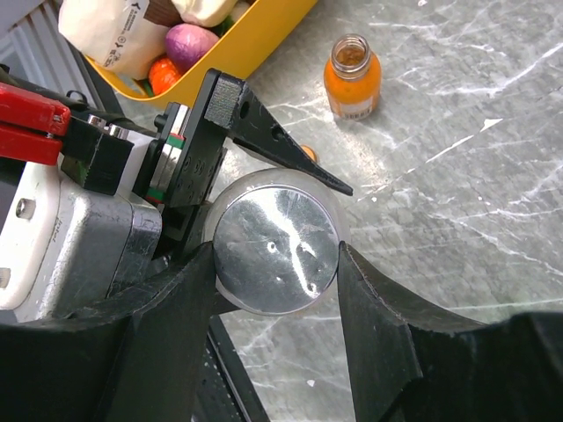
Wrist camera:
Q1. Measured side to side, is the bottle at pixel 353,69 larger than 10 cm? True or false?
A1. False.

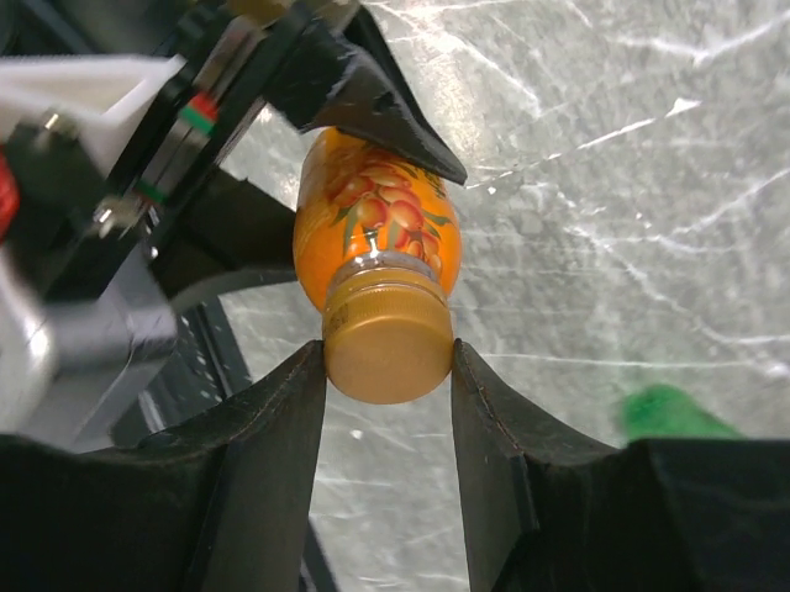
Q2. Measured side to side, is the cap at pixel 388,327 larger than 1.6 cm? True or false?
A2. True.

